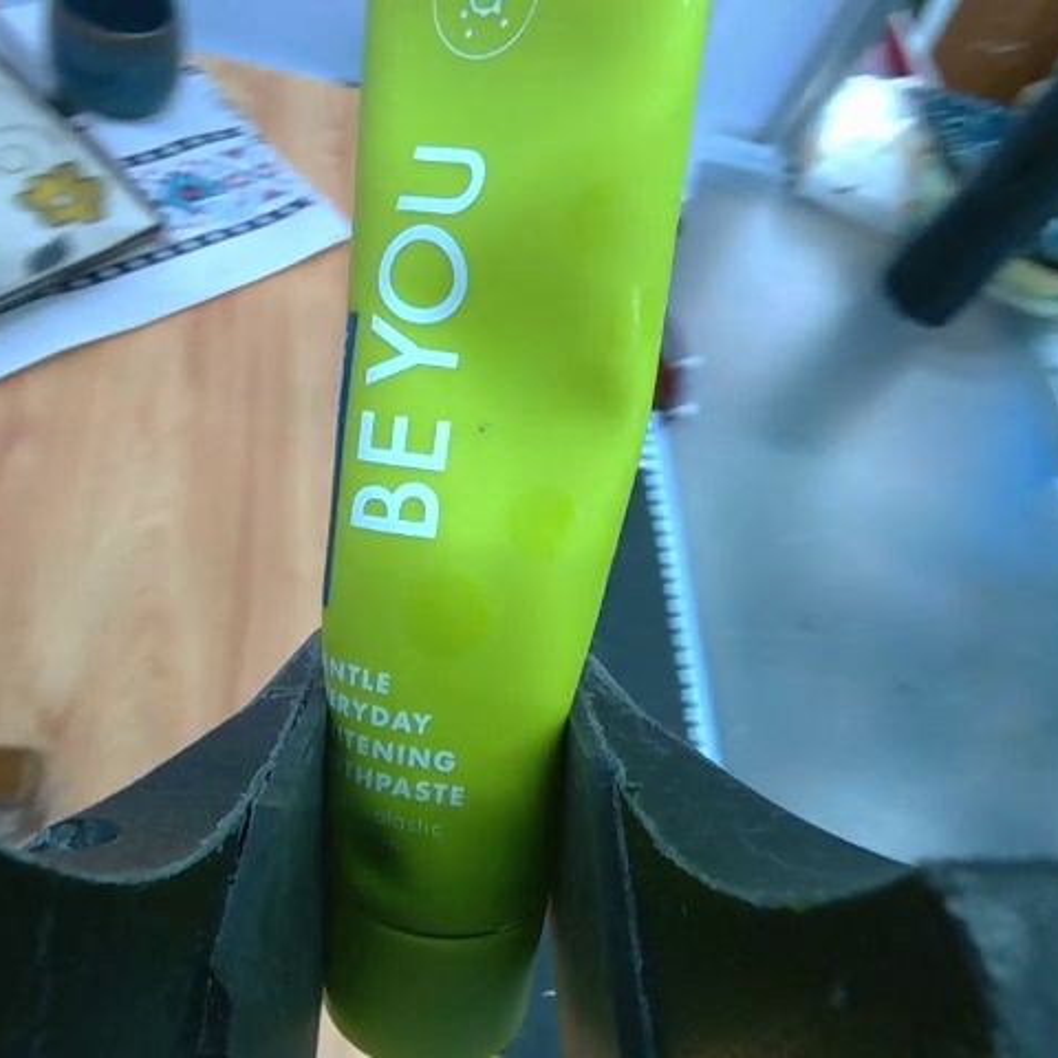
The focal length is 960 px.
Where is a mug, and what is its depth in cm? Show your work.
Pixel: (126, 89)
Edges: (54, 59), (179, 59)
Apparent size = 179 − 54 = 125 px
True size ≈ 7.7 cm
Distance = focal length × true size / apparent size = 960 × 7.7 / 125 = 59.1 cm
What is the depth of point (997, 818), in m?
0.544
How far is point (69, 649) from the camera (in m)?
0.448
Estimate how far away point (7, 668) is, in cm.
43.6
